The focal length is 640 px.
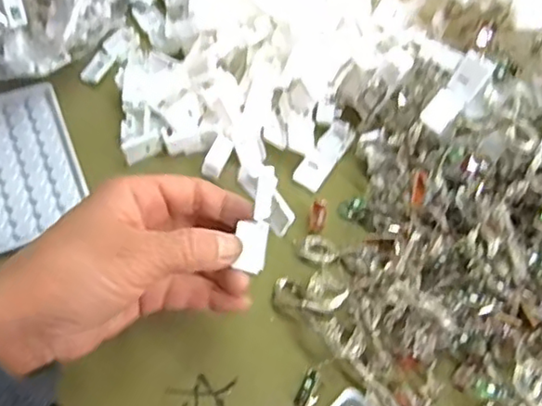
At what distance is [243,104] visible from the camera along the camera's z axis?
450mm

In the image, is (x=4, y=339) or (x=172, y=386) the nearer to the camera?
(x=4, y=339)

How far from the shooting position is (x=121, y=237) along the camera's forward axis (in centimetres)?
29.6

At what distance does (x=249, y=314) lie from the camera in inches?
15.43

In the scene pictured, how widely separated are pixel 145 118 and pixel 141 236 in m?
0.17

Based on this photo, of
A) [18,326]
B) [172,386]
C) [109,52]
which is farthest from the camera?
[109,52]

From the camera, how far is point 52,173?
17.08 inches

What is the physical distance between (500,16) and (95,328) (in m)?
0.33

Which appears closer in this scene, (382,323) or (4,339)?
(4,339)

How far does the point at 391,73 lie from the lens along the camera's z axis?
43.3 cm

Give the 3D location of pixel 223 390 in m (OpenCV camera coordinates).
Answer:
(-0.028, 0.108, 0.369)

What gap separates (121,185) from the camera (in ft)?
1.06

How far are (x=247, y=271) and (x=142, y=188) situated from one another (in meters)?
0.07

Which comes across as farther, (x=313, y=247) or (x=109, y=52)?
(x=109, y=52)

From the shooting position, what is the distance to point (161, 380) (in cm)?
36.9

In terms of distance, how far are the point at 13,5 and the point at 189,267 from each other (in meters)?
0.23

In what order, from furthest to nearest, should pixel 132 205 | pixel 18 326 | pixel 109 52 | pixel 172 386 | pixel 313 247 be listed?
pixel 109 52 > pixel 313 247 > pixel 172 386 > pixel 132 205 > pixel 18 326

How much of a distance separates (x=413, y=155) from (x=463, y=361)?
5.18 inches

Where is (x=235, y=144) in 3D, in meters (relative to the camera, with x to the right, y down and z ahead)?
(-0.025, -0.041, 0.448)

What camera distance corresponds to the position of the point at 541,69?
16.80 inches

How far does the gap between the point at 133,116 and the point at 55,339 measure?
7.96 inches

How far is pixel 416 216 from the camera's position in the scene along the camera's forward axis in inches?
16.11

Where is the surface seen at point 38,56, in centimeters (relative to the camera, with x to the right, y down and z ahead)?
(-15.9, -10.0, 43.3)
